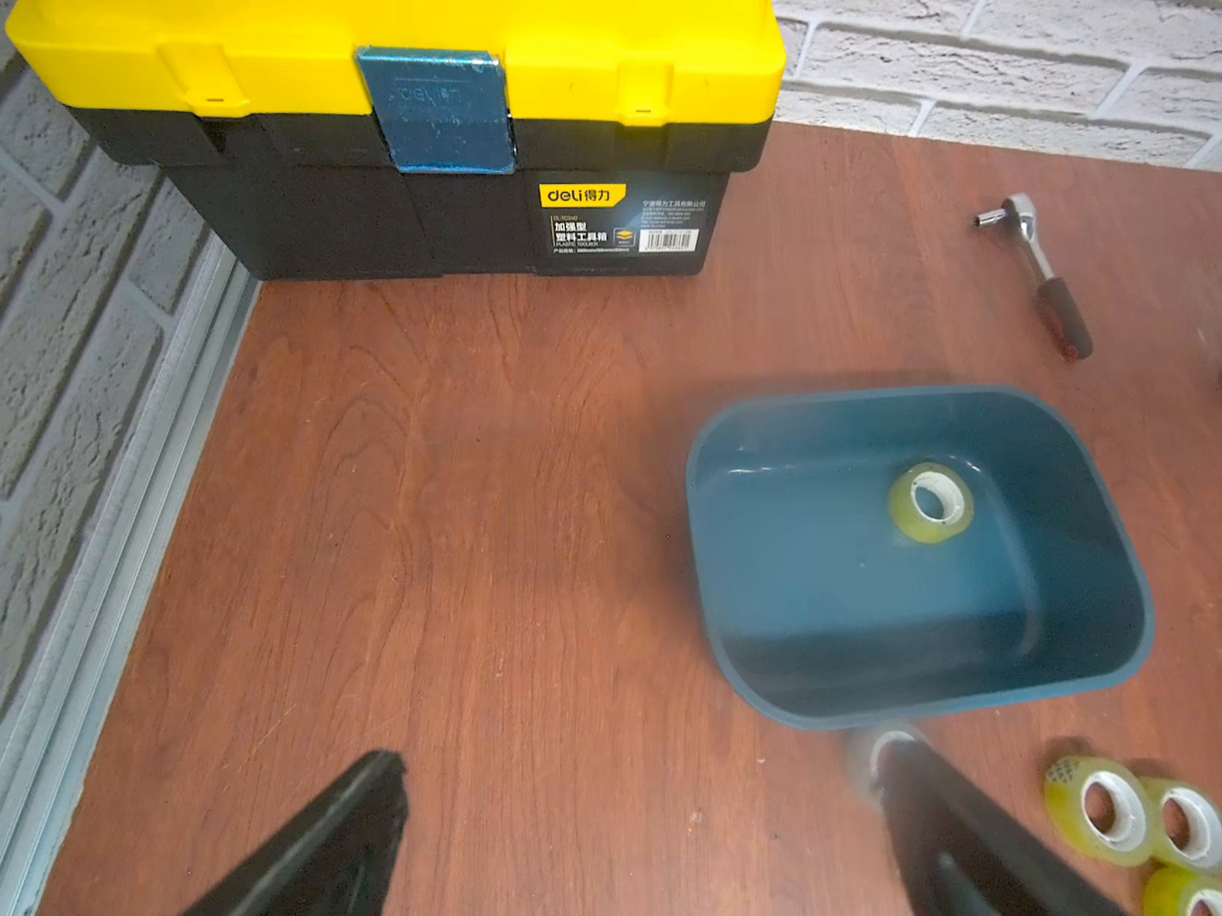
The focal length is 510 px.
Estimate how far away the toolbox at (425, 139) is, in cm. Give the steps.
Physical size ≈ 34.9 cm
Edges: (95, 139), (764, 139)
Size in pixels = 764 - 95 = 669 px
Depth = focal length × physical size / size in pixels = 510 × 34.9 / 669 = 26.6 cm
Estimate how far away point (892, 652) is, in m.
0.32
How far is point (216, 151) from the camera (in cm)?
27.3
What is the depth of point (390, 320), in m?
0.38
